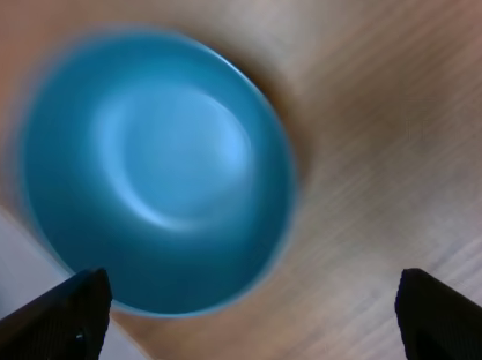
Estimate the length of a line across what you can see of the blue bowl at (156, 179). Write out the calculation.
Actual span ~ 17.7 cm
Edges: (40, 86), (276, 258)
Span in pixels = sqrt((276 - 40)**2 + (258 - 86)**2) = 292 px
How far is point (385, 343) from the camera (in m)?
0.287
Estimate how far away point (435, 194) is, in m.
0.253
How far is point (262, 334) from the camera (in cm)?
30.5
